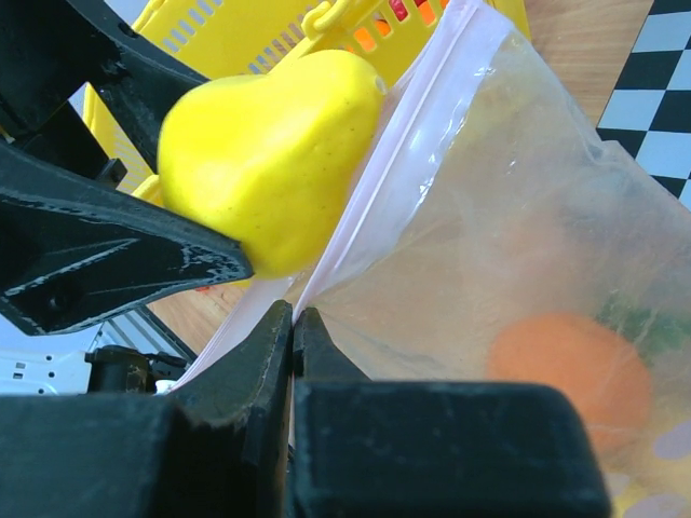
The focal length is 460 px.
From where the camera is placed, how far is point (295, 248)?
0.15 meters

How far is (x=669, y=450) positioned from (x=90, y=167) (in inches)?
12.56

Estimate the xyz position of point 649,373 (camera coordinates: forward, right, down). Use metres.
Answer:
(0.241, 0.152, 0.058)

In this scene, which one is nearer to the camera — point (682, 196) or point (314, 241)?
point (314, 241)

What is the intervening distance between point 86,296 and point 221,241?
5.9 centimetres

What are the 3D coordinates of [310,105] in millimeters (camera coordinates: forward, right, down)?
(136, -11, -45)

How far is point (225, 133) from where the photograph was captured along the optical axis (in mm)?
143

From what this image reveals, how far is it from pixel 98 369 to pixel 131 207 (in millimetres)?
425

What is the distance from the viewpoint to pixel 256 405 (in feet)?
0.23

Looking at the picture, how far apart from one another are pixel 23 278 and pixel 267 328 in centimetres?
8.8

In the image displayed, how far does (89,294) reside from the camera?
0.16m

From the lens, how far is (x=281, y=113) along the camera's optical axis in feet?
0.45

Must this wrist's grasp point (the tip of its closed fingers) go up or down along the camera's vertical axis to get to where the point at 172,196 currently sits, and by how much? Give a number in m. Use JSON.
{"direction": "up", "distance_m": 0.038}

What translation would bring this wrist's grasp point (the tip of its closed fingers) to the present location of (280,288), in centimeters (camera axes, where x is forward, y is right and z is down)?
(1.6, -0.7, -0.7)

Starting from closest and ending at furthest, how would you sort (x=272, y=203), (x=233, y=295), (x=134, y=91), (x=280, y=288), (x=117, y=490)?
1. (x=117, y=490)
2. (x=272, y=203)
3. (x=280, y=288)
4. (x=134, y=91)
5. (x=233, y=295)

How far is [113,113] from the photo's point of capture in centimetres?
19.9

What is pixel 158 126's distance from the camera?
7.86 inches

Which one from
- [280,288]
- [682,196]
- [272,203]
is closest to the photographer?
[272,203]

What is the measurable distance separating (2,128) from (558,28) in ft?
1.67

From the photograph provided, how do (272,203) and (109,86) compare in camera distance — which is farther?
(109,86)

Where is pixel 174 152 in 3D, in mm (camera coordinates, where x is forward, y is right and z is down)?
(147, -56, -35)

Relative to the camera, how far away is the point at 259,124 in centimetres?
14.0

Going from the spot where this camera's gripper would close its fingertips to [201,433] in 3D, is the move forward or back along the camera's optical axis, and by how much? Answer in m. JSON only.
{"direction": "back", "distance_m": 0.107}

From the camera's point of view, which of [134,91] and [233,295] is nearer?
[134,91]

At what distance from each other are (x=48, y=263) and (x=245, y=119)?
0.08 m

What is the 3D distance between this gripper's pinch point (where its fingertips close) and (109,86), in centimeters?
13.0

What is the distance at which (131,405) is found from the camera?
0.03 m
